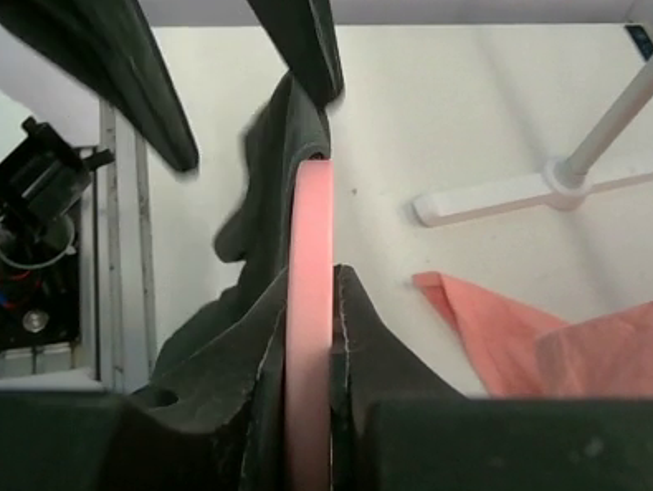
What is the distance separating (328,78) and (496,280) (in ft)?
1.650

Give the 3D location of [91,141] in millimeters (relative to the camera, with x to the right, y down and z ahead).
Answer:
(-240, -107, 663)

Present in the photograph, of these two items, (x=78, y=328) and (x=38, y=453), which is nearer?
(x=38, y=453)

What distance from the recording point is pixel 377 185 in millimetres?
688

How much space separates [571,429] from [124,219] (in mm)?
640

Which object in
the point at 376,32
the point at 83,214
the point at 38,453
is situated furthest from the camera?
the point at 376,32

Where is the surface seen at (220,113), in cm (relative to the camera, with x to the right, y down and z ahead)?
(-11.5, -14.5, 70.5)

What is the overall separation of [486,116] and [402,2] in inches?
7.91

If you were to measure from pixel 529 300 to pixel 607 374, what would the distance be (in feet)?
0.965

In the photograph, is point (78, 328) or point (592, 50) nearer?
point (78, 328)

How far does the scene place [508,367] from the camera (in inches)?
23.51

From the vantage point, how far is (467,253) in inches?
26.08

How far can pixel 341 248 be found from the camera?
64.4 cm

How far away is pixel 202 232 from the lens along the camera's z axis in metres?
0.631

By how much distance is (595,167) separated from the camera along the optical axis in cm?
72.1

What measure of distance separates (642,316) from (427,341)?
0.282 meters

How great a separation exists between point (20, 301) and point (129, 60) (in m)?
0.469

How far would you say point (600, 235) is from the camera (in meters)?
0.698

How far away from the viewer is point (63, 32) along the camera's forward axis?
172 mm

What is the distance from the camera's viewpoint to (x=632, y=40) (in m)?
0.876

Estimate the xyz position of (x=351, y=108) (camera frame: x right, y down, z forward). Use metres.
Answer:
(0.029, -0.158, 0.737)

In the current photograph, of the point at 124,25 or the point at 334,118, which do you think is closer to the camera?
the point at 124,25

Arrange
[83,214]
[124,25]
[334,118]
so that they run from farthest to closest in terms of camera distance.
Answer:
[334,118] > [83,214] > [124,25]
